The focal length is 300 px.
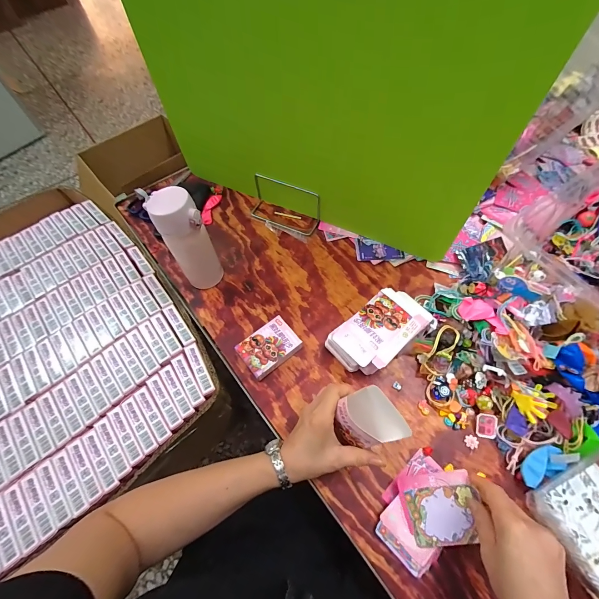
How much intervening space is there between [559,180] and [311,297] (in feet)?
2.025

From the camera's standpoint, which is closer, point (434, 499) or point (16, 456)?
point (434, 499)

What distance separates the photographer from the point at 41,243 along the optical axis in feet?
1.943

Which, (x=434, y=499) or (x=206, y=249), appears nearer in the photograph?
(x=434, y=499)

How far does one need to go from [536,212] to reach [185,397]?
741 millimetres

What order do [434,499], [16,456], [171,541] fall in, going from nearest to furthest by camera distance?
1. [171,541]
2. [434,499]
3. [16,456]

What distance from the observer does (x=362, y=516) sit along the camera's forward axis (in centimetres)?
39.2

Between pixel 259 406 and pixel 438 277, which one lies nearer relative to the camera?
pixel 259 406

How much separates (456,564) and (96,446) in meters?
0.504

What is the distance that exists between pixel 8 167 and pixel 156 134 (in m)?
0.949

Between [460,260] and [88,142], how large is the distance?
6.299ft

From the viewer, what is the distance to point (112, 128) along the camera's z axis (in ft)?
5.672

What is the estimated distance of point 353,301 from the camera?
1.794 feet

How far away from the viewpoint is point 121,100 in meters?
1.823

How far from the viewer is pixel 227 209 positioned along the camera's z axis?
0.671 metres

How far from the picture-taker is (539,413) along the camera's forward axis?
1.316 ft

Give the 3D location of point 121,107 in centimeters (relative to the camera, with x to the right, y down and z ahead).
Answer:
(-106.5, -114.3, 177.7)

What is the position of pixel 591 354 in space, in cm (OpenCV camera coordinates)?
(41.5, 7.8, 42.3)

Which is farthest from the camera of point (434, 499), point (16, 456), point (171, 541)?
point (16, 456)

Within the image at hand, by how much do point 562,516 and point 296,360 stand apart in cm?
38.4

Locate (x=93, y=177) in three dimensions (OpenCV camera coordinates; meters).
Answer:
(-0.635, -0.378, 0.918)

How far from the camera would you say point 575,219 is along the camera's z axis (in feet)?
1.774

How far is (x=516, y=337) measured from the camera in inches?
17.39
